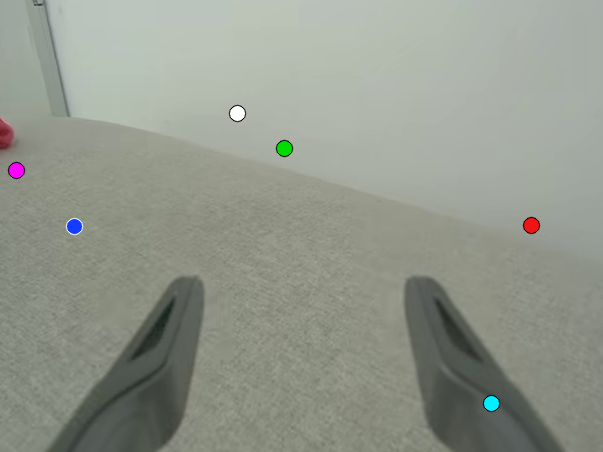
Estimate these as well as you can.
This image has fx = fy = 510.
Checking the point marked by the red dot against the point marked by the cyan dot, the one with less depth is the point marked by the cyan dot.
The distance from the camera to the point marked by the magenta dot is 410 mm.
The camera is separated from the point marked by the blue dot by 319 mm.
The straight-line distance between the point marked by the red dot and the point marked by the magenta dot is 476 mm.
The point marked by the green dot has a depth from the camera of 669 mm.
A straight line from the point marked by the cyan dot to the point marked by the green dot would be 613 mm long.
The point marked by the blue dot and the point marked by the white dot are 410 mm apart.
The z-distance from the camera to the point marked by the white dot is 695 mm.
